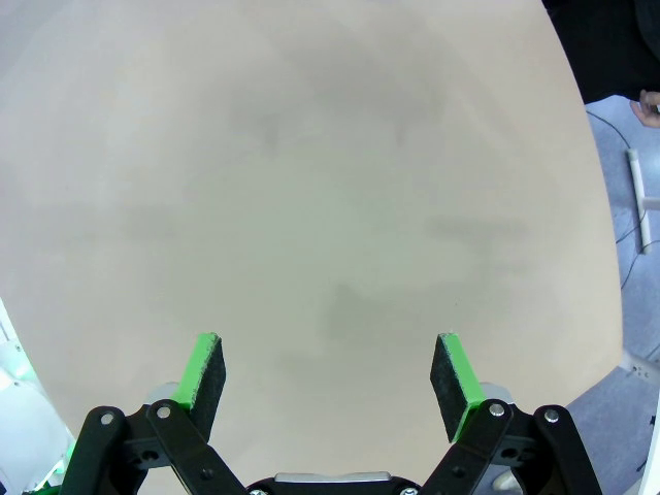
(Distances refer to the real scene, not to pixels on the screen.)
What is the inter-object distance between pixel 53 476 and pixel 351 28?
69.3 centimetres

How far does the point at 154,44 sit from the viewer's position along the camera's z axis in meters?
0.243

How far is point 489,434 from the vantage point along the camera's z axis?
0.263 ft

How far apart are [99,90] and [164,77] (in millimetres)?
59

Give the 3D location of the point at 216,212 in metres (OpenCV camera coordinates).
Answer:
(-0.086, -0.032, 0.270)

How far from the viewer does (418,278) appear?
29.8cm

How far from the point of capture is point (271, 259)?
0.281 meters

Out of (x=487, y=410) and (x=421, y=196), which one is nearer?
(x=487, y=410)

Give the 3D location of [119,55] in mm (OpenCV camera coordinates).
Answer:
(-173, -163, 239)

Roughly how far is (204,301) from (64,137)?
0.606 ft

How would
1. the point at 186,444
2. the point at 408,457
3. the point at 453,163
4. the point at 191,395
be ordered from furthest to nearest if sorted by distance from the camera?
the point at 408,457, the point at 453,163, the point at 191,395, the point at 186,444

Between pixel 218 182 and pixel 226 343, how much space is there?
127mm

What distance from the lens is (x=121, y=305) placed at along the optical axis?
0.270 meters

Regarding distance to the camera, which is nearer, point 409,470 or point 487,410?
point 487,410

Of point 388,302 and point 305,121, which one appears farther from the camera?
point 388,302

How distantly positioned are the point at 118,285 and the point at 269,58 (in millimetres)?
216

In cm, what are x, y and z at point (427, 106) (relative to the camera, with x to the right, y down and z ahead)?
(7.8, -12.0, 27.9)

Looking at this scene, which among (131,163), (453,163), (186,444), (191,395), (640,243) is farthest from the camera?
(640,243)

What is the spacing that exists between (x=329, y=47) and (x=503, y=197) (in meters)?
0.192

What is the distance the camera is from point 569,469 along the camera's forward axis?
0.065m

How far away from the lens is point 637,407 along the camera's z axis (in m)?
1.557

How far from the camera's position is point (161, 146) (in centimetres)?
25.7

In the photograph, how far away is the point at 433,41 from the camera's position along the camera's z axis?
0.272 meters
